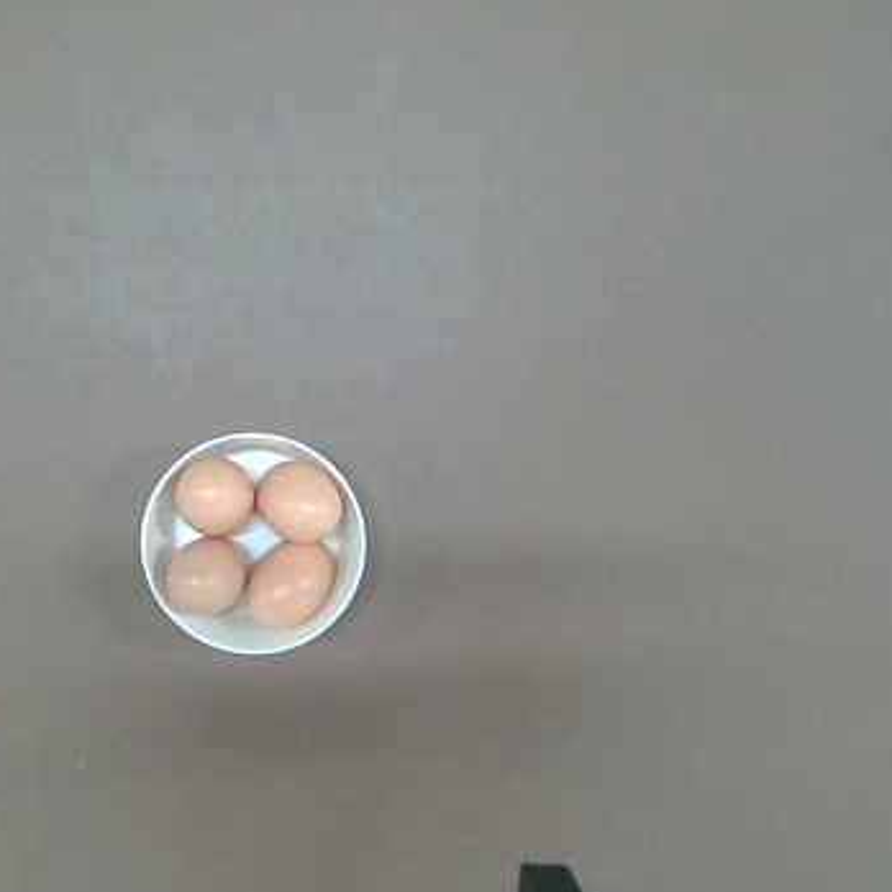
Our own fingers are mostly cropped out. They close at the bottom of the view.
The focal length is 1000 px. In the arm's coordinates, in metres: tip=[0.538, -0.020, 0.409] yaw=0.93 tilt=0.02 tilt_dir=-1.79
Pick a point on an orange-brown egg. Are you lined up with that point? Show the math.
Orange-brown egg: pixel (206, 575)
Going straight down, the gripper lands at: (284, 554)
Gap right in the picture ≈ -0.041 m
Gap up in the picture ≈ -0.009 m
Picture right, in the arm's axes = (cos(yaw), sin(yaw)) = (cos(0.93), sin(0.93)) = (0.598, 0.802)
Picture up, in the arm's axes = (-sin(yaw), cos(yaw)) = (-0.802, 0.598)
Move = gap right · picture right + gap up · picture up = -0.041 · (0.598, 0.802) + (-0.009) · (-0.802, 0.598) = (-0.017, -0.038) m
New position = tip + move = (0.538, -0.020) + (-0.017, -0.038) = (0.521, -0.058) m
Length of the move = √((-0.017)² + (-0.038)²) = 0.042 m
Lined up (within 0.02 m)? 0.042 ≥ 0.02, so no
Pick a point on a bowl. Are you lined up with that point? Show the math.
Bowl: pixel (257, 452)
Going straight down, the gripper lands at: (284, 554)
Gap right in the picture ≈ -0.015 m
Gap up in the picture ≈ 0.054 m
Picture right, in the arm's axes = (cos(yaw), sin(yaw)) = (cos(0.93), sin(0.93)) = (0.598, 0.802)
Picture up, in the arm's axes = (-sin(yaw), cos(yaw)) = (-0.802, 0.598)
Move = gap right · picture right + gap up · picture up = -0.015 · (0.598, 0.802) + 0.054 · (-0.802, 0.598) = (-0.052, 0.020) m
New position = tip + move = (0.538, -0.020) + (-0.052, 0.020) = (0.486, 0.000) m
Length of the move = √((-0.052)² + 0.020²) = 0.056 m
Lined up (within 0.02 m)? 0.056 ≥ 0.02, so no
